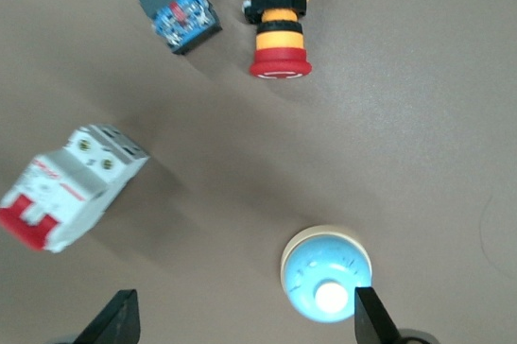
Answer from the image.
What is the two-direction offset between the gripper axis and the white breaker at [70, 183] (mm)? 98 mm to the left, 43 mm up
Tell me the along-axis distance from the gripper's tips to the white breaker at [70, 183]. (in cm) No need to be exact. 4 cm
